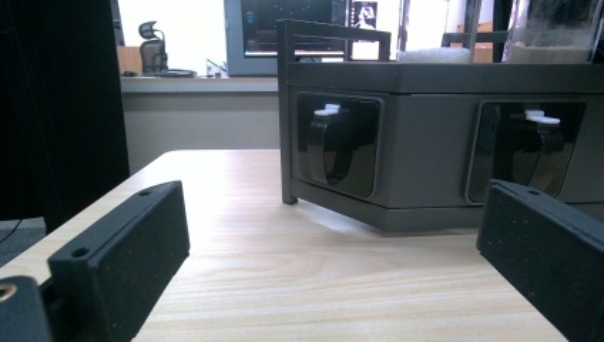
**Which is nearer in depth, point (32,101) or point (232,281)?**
point (232,281)

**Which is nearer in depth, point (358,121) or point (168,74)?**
point (358,121)

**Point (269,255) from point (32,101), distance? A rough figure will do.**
1.34 metres

